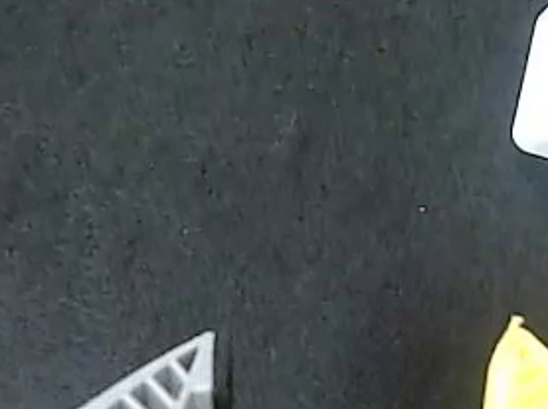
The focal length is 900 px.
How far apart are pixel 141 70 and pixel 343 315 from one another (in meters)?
0.06

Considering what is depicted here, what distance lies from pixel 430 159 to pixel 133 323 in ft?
0.22

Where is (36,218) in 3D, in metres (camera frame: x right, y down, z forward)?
(-0.047, 0.003, 0.177)

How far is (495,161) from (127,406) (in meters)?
0.10

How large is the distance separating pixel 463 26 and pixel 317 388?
77 millimetres

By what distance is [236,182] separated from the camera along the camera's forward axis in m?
0.18

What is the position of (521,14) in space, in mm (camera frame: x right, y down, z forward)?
(49, -38, 180)

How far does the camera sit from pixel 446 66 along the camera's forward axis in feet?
0.59

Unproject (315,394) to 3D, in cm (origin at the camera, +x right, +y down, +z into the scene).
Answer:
(0.8, 3.6, 17.0)

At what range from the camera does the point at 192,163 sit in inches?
7.00

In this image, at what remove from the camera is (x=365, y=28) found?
0.18m

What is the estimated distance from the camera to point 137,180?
0.18 meters

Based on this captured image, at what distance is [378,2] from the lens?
181 millimetres

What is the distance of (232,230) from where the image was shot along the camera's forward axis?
175 millimetres

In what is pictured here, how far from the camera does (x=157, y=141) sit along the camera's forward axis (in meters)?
0.18

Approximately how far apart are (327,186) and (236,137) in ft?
0.07

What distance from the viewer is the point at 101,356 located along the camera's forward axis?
0.567ft
